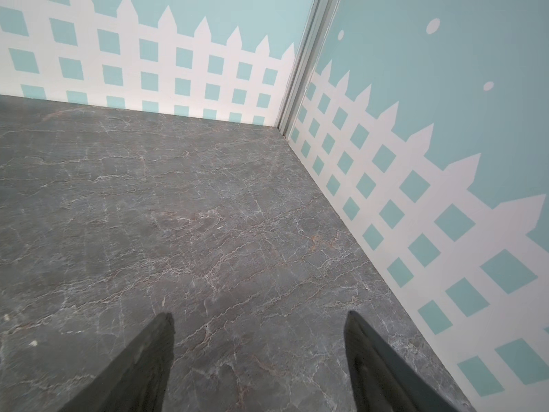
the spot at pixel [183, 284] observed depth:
8.6 inches
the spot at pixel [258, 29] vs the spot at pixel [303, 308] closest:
the spot at pixel [303, 308]
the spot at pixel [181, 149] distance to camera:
14.3 inches
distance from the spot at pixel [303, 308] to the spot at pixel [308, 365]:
1.9 inches
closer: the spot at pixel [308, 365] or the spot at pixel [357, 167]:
the spot at pixel [308, 365]
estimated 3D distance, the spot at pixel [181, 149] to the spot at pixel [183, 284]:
8.8 inches
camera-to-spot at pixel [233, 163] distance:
15.1 inches
